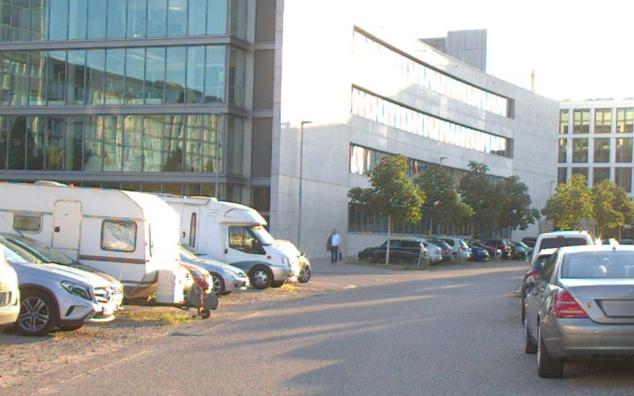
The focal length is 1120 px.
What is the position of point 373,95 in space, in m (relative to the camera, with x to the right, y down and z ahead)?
(3.72, -6.43, 74.24)

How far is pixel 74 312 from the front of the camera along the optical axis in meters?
17.3

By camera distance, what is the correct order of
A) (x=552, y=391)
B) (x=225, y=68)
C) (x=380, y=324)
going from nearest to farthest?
(x=552, y=391) < (x=380, y=324) < (x=225, y=68)

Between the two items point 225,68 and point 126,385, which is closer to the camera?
point 126,385

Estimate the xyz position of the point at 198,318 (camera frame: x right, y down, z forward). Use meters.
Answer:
(-2.34, 2.28, 22.34)

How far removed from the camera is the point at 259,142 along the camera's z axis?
6085cm

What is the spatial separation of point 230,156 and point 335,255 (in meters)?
8.69

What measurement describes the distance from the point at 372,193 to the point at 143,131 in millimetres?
12838

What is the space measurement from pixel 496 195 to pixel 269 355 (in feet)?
206

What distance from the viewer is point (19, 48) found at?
64.2 meters

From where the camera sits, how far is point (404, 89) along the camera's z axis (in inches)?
3117

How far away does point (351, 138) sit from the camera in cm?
6935

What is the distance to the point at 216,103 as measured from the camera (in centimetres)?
5944

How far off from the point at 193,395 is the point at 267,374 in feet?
6.18

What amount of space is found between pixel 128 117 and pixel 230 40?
7190mm

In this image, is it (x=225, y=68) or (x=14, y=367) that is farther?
(x=225, y=68)

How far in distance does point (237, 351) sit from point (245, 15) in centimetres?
4695

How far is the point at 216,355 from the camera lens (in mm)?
15329

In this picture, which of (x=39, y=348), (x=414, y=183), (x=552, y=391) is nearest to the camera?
(x=552, y=391)

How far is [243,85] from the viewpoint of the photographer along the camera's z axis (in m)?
61.0

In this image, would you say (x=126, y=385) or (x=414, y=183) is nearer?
(x=126, y=385)

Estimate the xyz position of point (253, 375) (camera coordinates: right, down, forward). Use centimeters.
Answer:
(-74, 198, 1316)

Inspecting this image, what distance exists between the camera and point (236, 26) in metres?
61.5
